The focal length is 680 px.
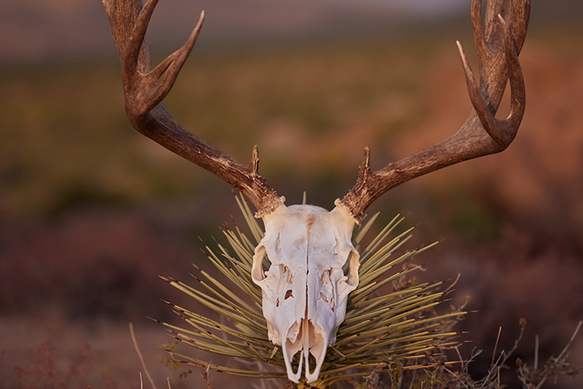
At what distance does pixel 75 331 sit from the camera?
8.18 metres

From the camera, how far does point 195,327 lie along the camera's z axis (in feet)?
10.0

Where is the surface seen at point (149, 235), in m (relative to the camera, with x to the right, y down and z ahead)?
(-2.44, 0.69, 11.90)

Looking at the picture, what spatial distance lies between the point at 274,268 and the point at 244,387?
335 cm

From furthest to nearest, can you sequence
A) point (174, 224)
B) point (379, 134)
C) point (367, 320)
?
point (379, 134) → point (174, 224) → point (367, 320)

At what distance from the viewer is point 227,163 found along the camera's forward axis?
3.07 meters

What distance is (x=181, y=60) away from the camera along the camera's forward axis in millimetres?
2859

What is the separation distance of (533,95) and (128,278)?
10.8 m

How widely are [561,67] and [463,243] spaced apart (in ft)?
32.1

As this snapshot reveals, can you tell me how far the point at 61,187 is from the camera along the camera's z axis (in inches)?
758

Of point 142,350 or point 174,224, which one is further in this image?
point 174,224

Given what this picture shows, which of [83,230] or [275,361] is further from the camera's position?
[83,230]

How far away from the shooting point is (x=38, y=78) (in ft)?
172

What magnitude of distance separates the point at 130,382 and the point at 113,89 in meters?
40.5

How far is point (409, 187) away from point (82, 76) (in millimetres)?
41344

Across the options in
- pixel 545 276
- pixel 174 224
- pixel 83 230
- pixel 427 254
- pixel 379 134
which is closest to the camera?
pixel 545 276

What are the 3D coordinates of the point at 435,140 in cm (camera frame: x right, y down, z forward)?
(309, -116, 1436)

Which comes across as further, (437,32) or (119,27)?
(437,32)

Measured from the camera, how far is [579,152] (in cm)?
1232

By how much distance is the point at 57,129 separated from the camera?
114 ft

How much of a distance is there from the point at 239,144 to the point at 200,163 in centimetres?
2534

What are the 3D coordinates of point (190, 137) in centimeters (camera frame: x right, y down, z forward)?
(-47, -27, 315)

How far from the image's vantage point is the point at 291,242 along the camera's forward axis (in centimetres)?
281
